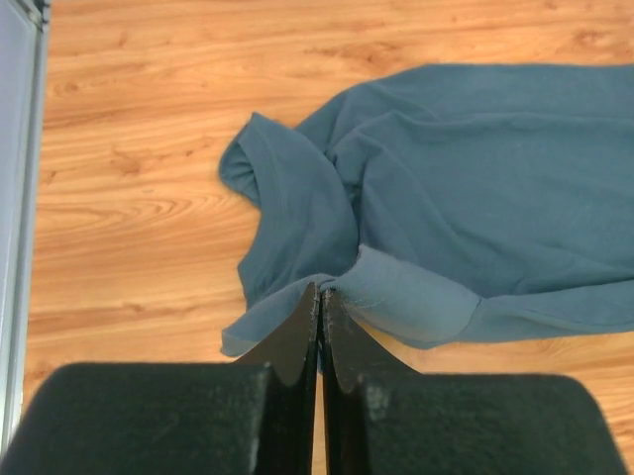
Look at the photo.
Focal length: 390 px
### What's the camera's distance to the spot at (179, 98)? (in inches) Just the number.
19.3

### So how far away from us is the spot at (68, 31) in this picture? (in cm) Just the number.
51.4

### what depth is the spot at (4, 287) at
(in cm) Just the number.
41.5

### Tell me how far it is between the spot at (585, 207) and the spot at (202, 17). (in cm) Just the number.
55.8

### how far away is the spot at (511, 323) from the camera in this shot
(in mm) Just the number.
357

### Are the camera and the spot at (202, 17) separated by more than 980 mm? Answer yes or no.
no

